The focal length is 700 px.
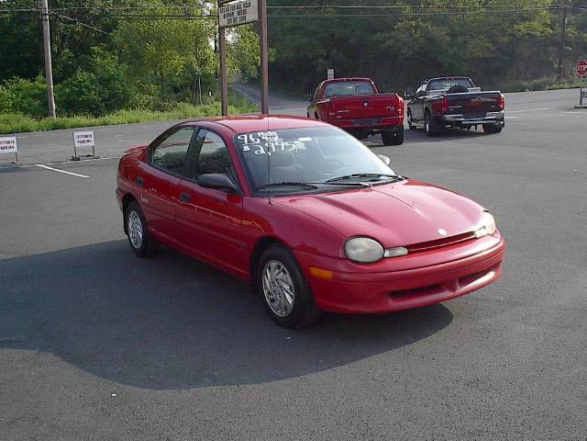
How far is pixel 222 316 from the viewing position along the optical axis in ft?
18.4

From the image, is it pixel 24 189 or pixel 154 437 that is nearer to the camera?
pixel 154 437

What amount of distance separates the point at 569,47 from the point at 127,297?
253 ft

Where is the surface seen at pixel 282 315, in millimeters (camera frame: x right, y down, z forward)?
(-79, 709, 5223)

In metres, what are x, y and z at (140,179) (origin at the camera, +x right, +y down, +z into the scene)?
(-1.61, -0.43, 7.39)

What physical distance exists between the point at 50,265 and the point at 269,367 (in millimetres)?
3809

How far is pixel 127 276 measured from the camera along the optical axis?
6.93 m

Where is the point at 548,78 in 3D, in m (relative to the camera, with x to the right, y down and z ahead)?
(24.60, -13.70, 67.56)

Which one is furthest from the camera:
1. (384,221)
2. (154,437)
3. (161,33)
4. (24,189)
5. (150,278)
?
(161,33)

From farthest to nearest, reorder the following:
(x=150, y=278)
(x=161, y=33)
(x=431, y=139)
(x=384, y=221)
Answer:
(x=161, y=33)
(x=431, y=139)
(x=150, y=278)
(x=384, y=221)

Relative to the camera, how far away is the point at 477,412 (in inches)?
151

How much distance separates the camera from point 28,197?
1241cm

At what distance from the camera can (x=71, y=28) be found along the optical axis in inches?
2233

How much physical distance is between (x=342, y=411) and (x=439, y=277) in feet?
4.60

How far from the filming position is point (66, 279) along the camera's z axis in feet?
22.5

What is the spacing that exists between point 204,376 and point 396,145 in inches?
614

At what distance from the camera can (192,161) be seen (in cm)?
658

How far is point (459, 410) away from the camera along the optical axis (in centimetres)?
387

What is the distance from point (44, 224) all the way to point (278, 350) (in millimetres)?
6036

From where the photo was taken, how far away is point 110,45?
57.8 m

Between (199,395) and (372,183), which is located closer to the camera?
(199,395)

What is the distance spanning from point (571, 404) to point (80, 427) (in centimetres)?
272

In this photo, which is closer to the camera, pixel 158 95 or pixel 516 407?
pixel 516 407
